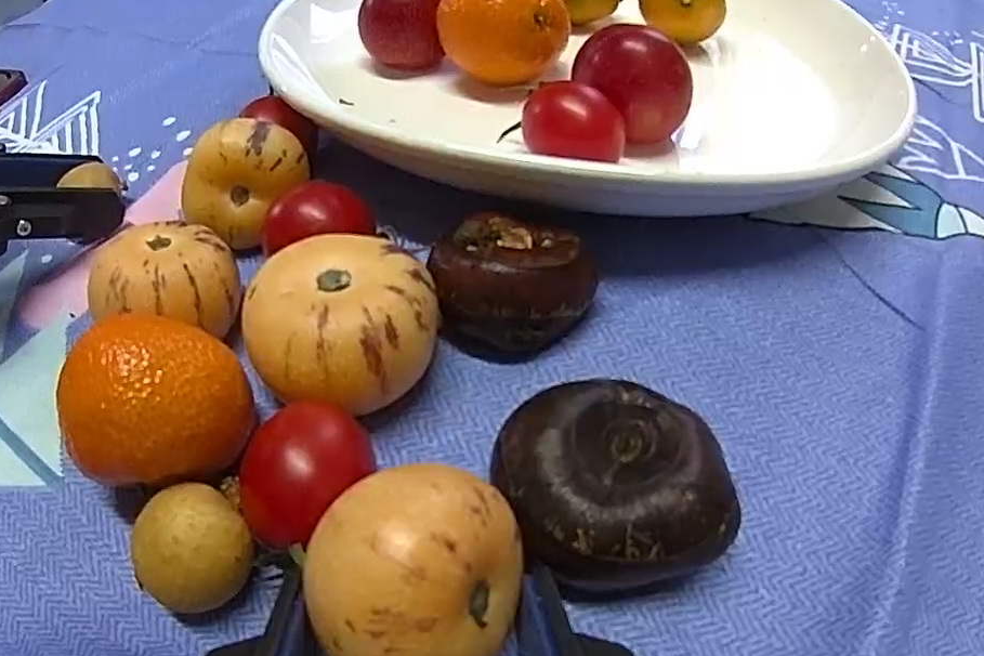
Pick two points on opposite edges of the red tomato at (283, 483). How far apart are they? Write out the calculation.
True size ≈ 3.0 cm
Opposite edges: (247, 522), (348, 414)
Size in the image = sqrt((348 - 247)^2 + (522 - 414)^2) = 148 px
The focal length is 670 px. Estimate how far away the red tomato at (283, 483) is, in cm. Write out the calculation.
Depth = focal length * true size / size in the image = 670 * 3.0 / 148 = 13.6 cm
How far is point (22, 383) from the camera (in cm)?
17.8
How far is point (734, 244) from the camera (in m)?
0.175
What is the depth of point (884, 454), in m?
0.128
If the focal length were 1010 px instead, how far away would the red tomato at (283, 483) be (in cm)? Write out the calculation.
Depth = focal length * true size / size in the image = 1010 * 3.0 / 148 = 20.5 cm
